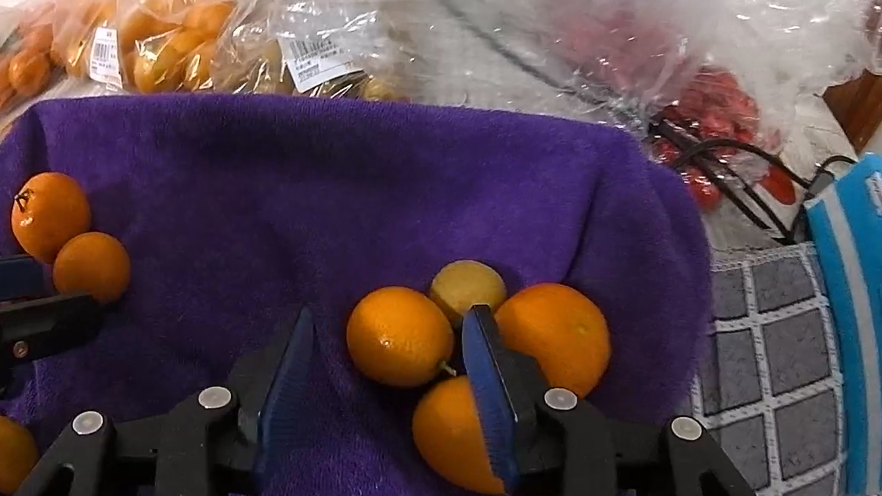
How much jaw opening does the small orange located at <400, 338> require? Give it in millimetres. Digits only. 32
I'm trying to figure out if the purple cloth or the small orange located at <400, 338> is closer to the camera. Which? small orange
